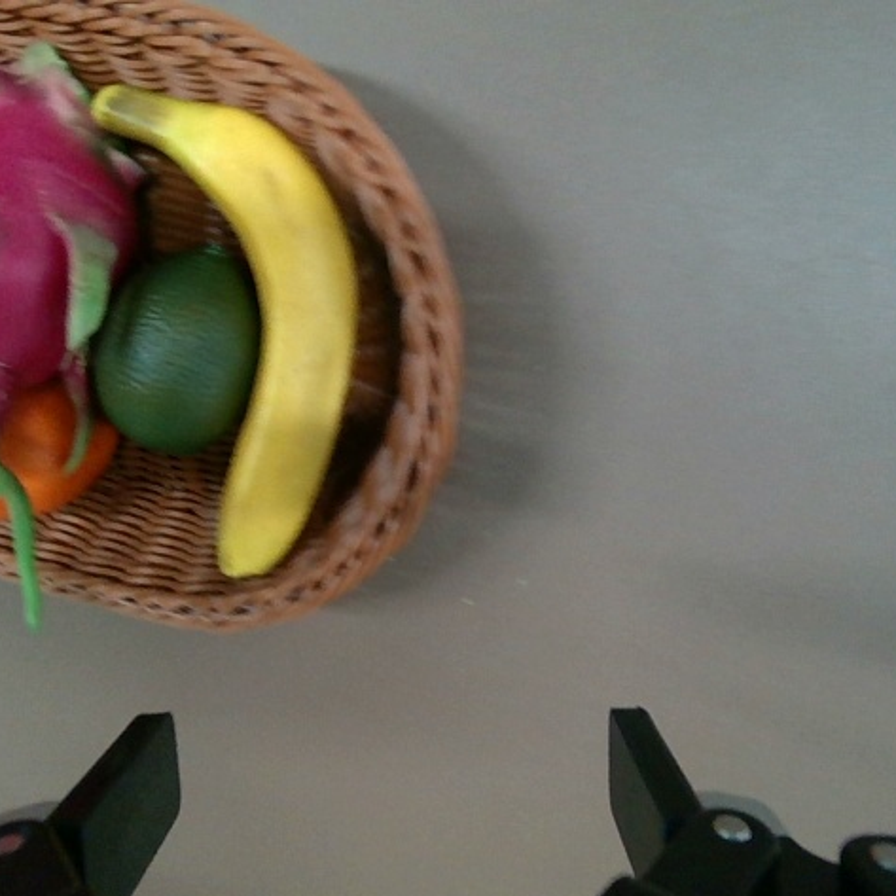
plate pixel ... No plate in view
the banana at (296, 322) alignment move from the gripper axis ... 4.3 centimetres to the left, then 9.7 centimetres up
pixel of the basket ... (423, 379)
